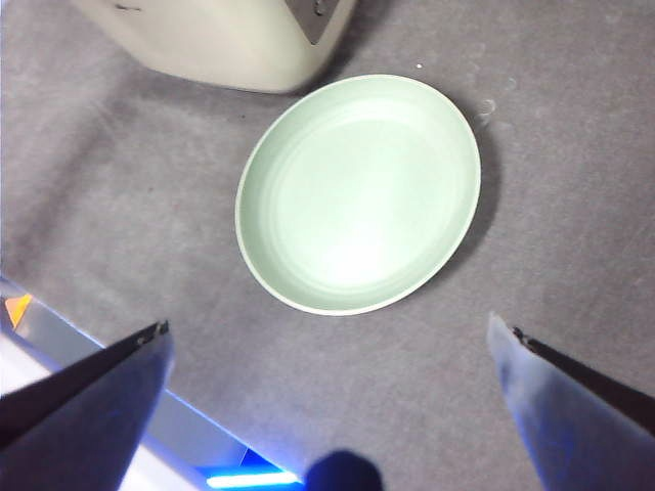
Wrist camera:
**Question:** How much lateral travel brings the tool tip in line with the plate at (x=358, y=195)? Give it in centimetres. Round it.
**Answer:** Compared with the fingertips, the plate at (x=358, y=195) sits off to the side by 2 centimetres to the right.

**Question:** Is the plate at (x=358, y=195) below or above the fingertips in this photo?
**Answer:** The plate at (x=358, y=195) appears above the fingertips in the photo.

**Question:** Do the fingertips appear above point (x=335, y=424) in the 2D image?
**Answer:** Yes.

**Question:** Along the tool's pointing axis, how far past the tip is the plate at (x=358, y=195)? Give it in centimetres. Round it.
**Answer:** For the fingertips to be even with the plate at (x=358, y=195), the arm must advance 24 centimetres.

